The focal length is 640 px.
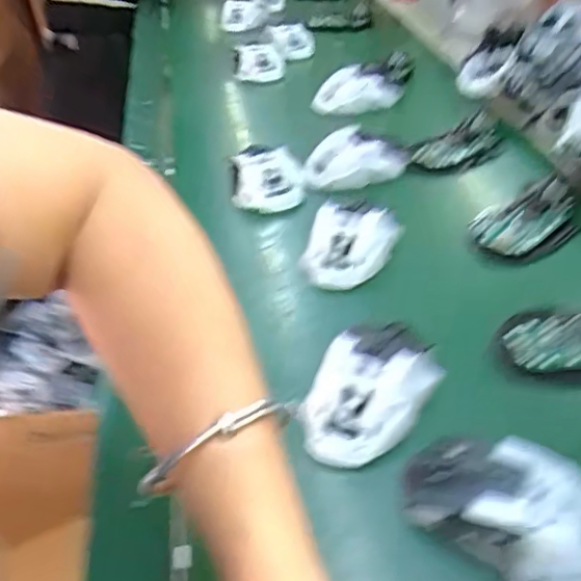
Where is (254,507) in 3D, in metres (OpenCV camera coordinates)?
(-0.012, 0.075, 0.217)

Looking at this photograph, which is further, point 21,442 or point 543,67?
point 21,442

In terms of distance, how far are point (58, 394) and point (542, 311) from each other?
75.5 cm

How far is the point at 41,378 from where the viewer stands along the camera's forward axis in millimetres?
924

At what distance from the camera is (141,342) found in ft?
0.845

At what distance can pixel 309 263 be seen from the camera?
20.94 inches

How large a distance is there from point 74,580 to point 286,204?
2.567 ft

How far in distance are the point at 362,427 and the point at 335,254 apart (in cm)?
18.0

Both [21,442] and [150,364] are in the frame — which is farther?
[21,442]

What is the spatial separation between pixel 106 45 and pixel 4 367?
0.744 metres

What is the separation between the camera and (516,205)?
55.7 centimetres

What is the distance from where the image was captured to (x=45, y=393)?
917 millimetres

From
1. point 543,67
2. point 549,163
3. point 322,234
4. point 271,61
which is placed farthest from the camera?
point 271,61

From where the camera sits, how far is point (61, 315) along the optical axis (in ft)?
3.173

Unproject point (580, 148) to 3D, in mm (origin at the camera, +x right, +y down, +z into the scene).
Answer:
(271, -133, 593)

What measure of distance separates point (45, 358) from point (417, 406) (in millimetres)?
718

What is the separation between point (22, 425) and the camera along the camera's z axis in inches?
35.06

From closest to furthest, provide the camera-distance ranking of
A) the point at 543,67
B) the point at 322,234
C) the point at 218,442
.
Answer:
the point at 218,442 < the point at 322,234 < the point at 543,67

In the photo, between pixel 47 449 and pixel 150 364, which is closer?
pixel 150 364

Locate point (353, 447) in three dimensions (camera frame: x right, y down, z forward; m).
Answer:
(0.038, 0.094, 0.376)

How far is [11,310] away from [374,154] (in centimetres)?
65.3

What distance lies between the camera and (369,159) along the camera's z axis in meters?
0.633

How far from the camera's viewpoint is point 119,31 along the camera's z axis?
1293 mm
